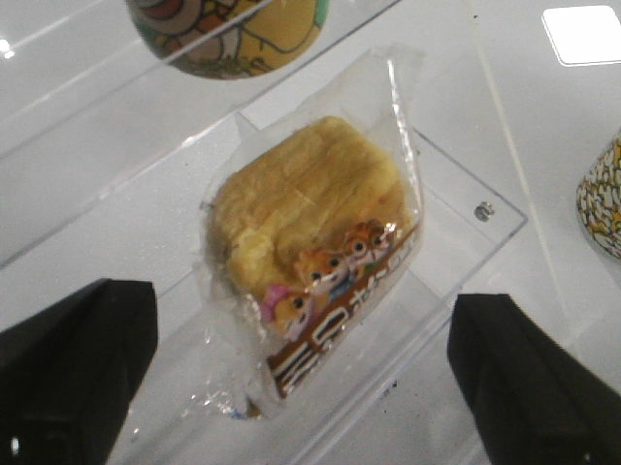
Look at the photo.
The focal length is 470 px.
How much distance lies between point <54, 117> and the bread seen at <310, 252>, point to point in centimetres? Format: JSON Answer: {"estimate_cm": 35}
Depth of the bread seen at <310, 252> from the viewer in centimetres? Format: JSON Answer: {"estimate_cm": 14}
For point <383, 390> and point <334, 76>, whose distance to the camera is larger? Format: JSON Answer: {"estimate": "point <334, 76>"}
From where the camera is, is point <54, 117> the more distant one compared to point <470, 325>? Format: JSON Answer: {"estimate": true}
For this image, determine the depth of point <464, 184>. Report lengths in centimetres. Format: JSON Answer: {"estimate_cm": 36}
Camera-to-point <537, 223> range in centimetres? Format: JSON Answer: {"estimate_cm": 35}
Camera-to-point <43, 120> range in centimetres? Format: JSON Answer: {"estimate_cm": 40}
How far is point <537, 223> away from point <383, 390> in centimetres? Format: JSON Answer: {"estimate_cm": 17}
